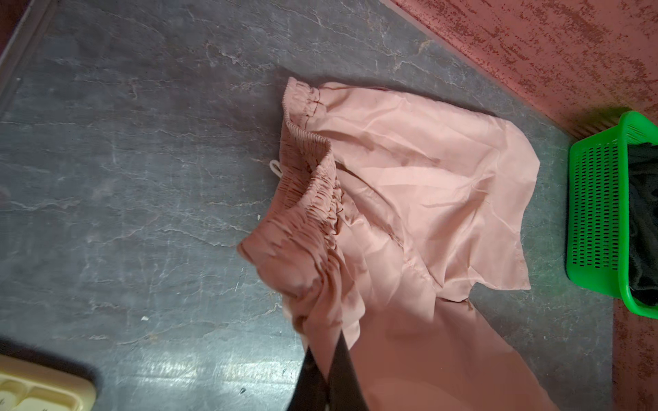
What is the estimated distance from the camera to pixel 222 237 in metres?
0.263

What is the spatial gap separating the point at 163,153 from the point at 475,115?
443mm

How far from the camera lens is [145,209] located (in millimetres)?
239

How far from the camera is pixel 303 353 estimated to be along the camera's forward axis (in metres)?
0.286

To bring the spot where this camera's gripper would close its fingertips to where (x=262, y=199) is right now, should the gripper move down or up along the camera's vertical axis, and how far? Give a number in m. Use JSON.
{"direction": "up", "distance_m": 0.056}

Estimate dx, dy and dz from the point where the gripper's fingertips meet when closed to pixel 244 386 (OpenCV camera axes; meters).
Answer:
(-0.091, 0.141, 0.166)

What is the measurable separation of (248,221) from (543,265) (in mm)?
591

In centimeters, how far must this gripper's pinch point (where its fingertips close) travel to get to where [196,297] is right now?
21.3

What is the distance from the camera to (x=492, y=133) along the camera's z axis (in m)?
0.389

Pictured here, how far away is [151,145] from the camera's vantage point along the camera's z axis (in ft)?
0.806

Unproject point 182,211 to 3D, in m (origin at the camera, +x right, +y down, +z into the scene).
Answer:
(-0.156, 0.008, 0.251)

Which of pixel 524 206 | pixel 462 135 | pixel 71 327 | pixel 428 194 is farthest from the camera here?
pixel 524 206

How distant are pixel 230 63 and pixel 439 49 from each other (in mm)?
362

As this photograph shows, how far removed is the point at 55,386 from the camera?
0.624 ft

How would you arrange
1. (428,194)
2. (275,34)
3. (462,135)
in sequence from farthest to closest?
(462,135), (428,194), (275,34)

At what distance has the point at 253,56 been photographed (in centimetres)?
29.3

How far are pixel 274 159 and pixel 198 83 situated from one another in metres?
0.116

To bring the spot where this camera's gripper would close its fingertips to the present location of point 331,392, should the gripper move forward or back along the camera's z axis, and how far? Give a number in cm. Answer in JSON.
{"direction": "back", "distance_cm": 3.2}

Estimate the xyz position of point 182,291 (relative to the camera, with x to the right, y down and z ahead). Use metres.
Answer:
(-0.153, 0.087, 0.245)

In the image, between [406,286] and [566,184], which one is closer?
[406,286]

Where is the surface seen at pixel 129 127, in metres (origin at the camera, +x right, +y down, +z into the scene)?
(-0.204, -0.074, 0.240)

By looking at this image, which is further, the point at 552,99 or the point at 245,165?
the point at 552,99

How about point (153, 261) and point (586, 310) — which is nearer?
point (153, 261)

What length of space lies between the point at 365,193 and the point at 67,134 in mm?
314

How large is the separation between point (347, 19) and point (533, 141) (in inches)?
18.34

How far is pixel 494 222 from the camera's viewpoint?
39.0cm

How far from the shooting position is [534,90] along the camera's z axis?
0.501 m
